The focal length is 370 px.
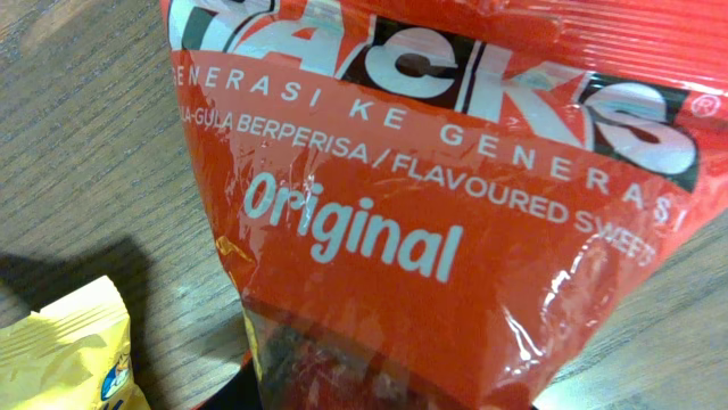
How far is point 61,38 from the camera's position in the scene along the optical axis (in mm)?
98

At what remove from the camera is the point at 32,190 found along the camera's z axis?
110 millimetres

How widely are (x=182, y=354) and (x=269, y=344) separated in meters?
0.081

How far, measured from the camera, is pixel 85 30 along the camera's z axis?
0.098 meters

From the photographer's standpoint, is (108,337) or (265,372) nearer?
(265,372)

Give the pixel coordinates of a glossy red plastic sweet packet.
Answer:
(432, 229)

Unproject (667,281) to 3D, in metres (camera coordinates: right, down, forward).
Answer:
(0.090, 0.023, 0.107)

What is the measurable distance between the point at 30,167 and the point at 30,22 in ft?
0.133

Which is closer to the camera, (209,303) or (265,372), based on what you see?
(265,372)

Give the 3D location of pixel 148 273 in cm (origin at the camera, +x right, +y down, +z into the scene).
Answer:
(-6.7, 2.2, 11.5)

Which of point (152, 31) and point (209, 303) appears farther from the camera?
point (209, 303)

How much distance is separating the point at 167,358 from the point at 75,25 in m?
0.103

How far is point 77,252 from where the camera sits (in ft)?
0.377

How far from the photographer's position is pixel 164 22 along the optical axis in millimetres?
96

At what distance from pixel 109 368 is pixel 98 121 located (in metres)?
0.070

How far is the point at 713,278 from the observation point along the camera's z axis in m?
0.106

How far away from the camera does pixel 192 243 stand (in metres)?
0.112

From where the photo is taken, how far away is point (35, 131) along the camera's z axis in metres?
0.106
